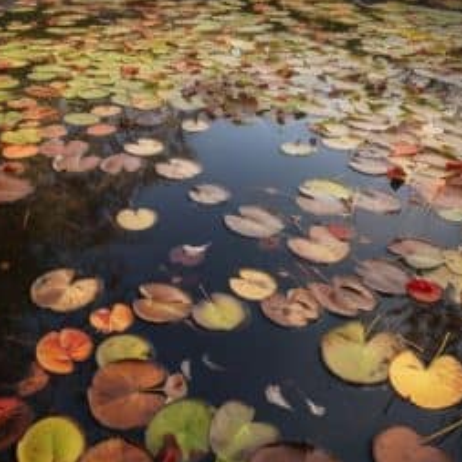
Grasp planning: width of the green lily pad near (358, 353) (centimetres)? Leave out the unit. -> 12.6
